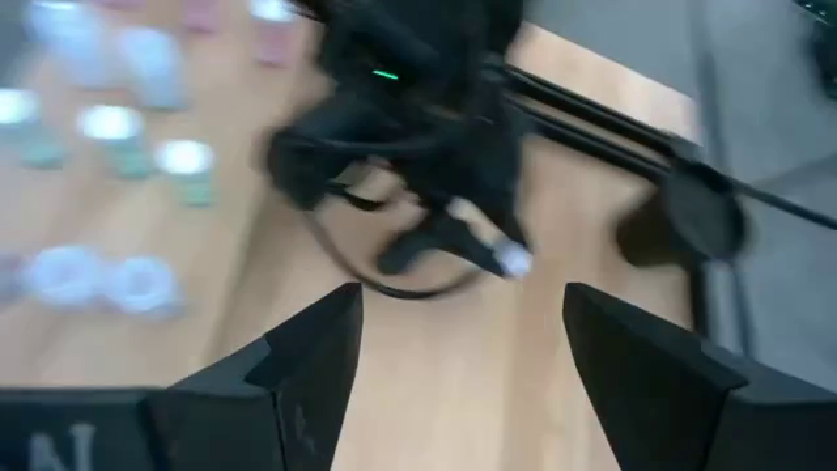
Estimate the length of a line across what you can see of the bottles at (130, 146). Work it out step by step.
Real size ~ 6.6 cm
Edges: (95, 106), (151, 170)
Apparent size = sqrt((151 - 95)**2 + (170 - 106)**2) = 85 px
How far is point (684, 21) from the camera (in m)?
2.568
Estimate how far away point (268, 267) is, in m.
0.384
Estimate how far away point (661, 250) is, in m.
0.466
